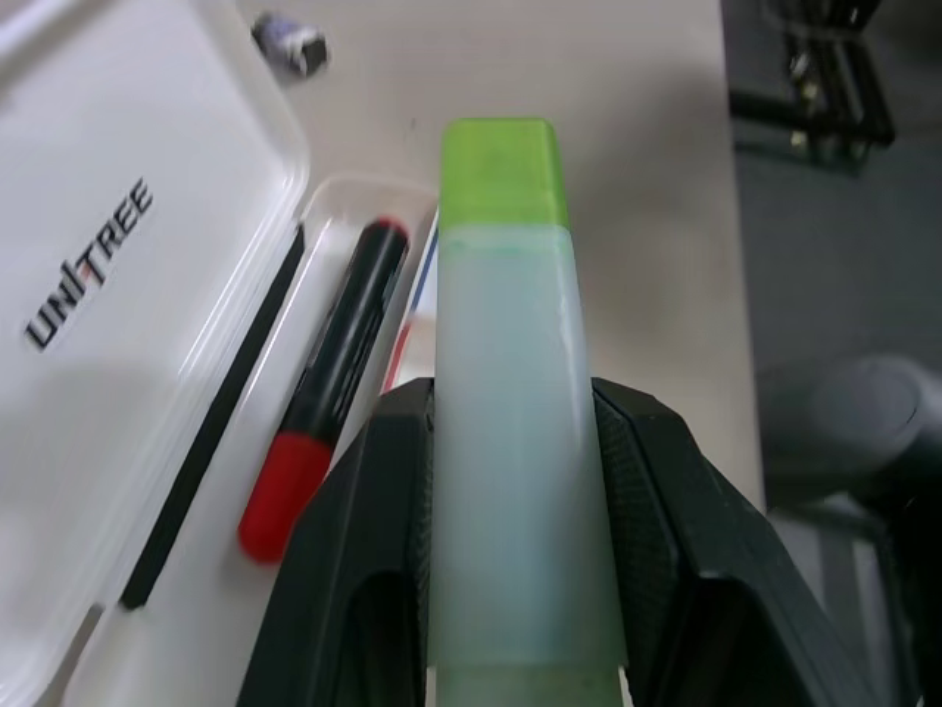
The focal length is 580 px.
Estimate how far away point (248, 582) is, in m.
0.156
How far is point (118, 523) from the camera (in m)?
0.138
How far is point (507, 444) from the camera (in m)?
0.081
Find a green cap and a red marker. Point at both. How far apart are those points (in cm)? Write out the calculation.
Green cap: pixel (504, 174), depth: about 11.3 cm
Red marker: pixel (331, 368), depth: about 18.7 cm
Offset across the image: about 6.4 cm
Depth offset = 18.7 - 11.3 = 7.4 cm
Total distance = sqrt(offset across the image^2 + depth offset^2) = sqrt(6.4^2 + 7.4^2) = 9.8 cm
